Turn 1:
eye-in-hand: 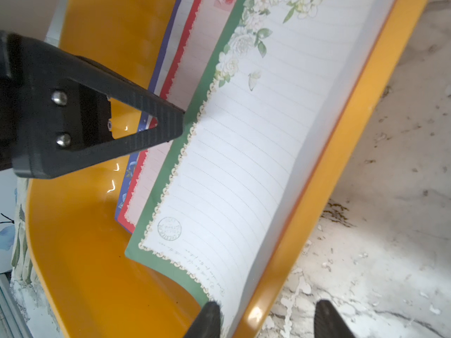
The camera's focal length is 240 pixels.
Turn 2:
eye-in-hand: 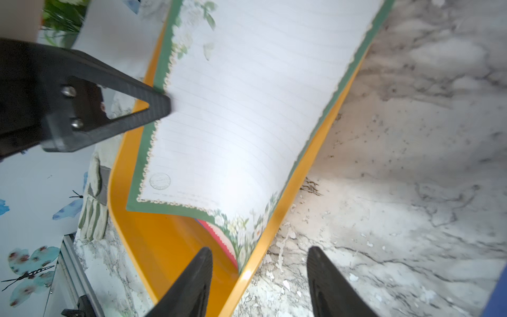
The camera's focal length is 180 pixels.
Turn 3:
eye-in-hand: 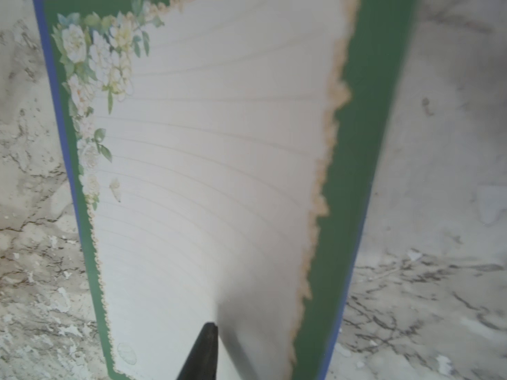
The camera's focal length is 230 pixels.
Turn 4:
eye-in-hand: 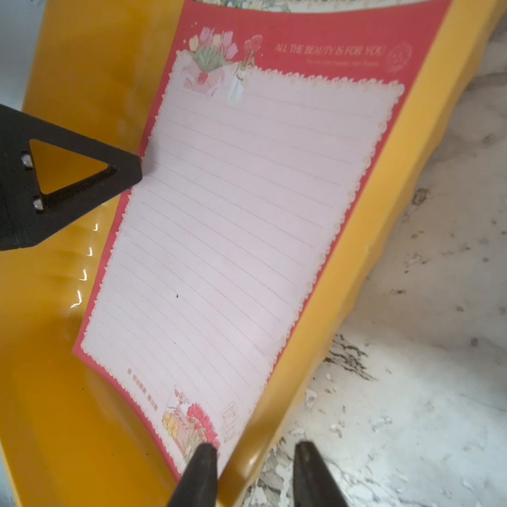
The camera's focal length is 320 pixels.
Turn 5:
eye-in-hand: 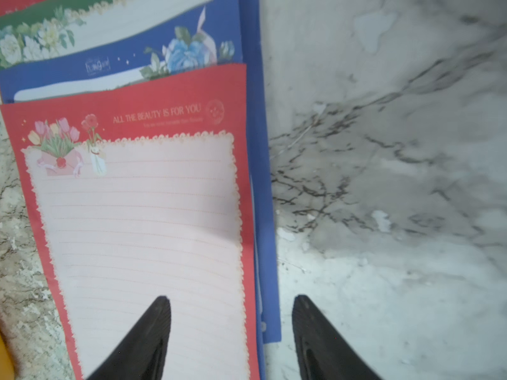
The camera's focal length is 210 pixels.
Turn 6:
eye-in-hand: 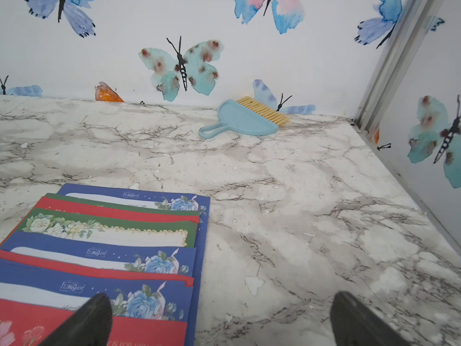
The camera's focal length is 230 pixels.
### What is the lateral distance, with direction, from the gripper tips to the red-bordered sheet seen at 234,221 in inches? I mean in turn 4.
0.3 inches left

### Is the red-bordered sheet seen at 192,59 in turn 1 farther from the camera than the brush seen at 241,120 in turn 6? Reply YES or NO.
NO

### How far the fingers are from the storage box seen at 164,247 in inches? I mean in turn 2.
7.1 inches

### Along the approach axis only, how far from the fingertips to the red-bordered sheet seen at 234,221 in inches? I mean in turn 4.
3.8 inches

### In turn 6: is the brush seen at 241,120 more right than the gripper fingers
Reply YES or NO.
YES

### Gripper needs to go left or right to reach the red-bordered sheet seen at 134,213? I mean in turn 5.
Left

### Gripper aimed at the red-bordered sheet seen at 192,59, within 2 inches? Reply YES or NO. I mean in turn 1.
NO

